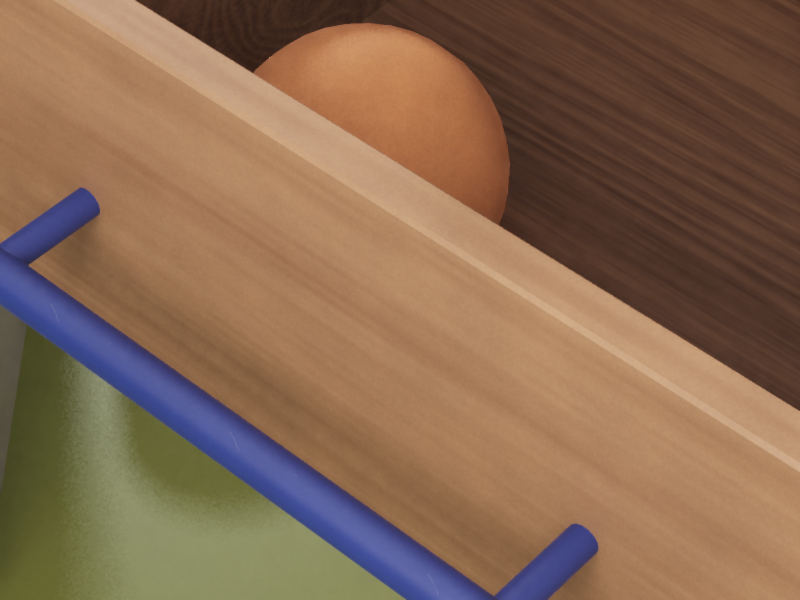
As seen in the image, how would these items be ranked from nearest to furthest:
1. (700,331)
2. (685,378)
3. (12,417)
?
(685,378) → (700,331) → (12,417)

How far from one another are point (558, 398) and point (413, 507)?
7.6cm

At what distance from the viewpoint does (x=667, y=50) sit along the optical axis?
2.307 ft

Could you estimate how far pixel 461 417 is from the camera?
513 millimetres

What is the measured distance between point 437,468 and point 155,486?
44.0cm

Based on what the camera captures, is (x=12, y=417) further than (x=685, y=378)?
Yes

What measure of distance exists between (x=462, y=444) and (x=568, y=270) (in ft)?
0.19

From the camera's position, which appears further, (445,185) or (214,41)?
(214,41)

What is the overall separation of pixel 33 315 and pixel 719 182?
0.21m

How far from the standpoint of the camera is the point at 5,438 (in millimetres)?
965

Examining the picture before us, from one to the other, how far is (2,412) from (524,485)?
0.48 meters

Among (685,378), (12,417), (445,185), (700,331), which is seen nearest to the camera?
(685,378)

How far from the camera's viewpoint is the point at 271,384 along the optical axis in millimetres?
562

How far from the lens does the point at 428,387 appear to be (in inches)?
20.29

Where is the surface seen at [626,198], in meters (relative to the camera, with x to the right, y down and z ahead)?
(0.061, -0.027, 0.661)

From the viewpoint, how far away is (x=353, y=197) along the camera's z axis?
49.4cm

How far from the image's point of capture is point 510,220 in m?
0.66

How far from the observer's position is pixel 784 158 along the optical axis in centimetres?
67.2

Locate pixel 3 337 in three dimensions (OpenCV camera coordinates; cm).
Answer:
(-15.5, 1.5, 95.7)

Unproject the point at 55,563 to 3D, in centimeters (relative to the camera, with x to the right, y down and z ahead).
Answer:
(-13.1, 10.1, 93.1)

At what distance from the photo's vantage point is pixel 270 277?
535mm

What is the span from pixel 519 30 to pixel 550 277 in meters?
0.24
